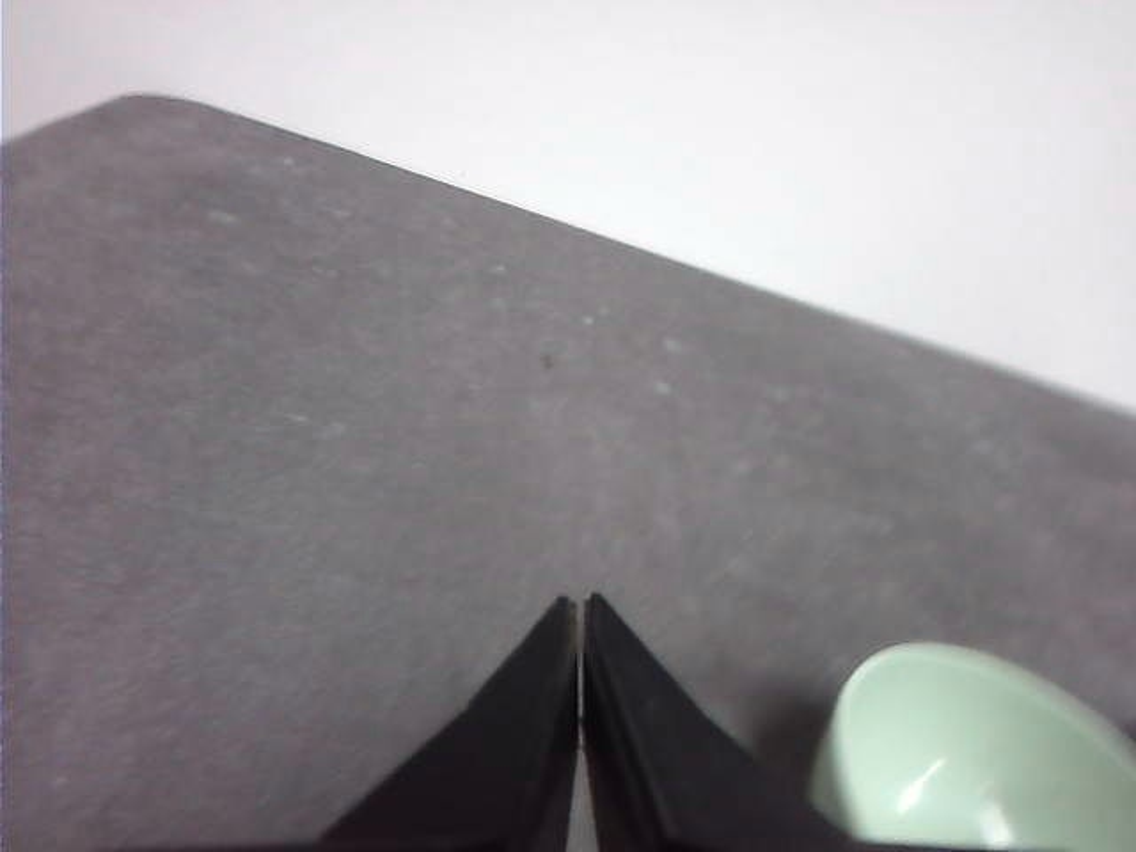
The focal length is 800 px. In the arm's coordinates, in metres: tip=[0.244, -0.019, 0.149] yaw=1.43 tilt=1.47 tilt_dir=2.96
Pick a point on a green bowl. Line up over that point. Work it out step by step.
Green bowl: pixel (977, 753)
Going straight down, the gripper lands: below the picture
Gap right in the picture ≈ 0.180 m
Gap up in the picture ≈ 0.107 m
Picture right, in the arm's axes = (cos(yaw), sin(yaw)) = (cos(1.43), sin(1.43)) = (0.140, 0.990)
Picture up, in the arm's axes = (-sin(yaw), cos(yaw)) = (-0.990, 0.140)
Move = gap right * picture right + gap up * picture up = 0.180 * (0.140, 0.990) + 0.107 * (-0.990, 0.140) = (-0.081, 0.193) m
New position = tip + move = (0.244, -0.019) + (-0.081, 0.193) = (0.163, 0.174) m
Distance to move = sqrt((-0.081)^2 + 0.193^2) = 0.209 m
Lined up before moving (within 0.02 m)? 0.209 >= 0.02, so no
